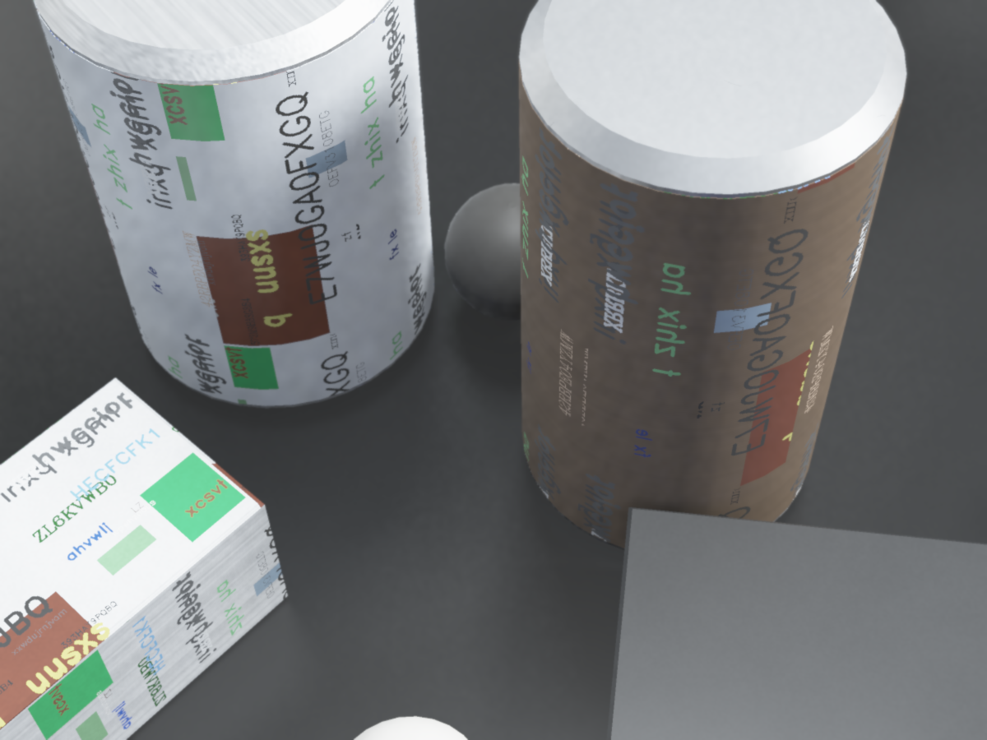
estimated depth of pixel (x=326, y=166) (inches): 12.3
estimated depth of the can at (x=692, y=243) (inches): 10.2
estimated depth of pixel (x=533, y=233) (inches): 11.3
estimated depth of pixel (x=739, y=528) (inches): 12.6
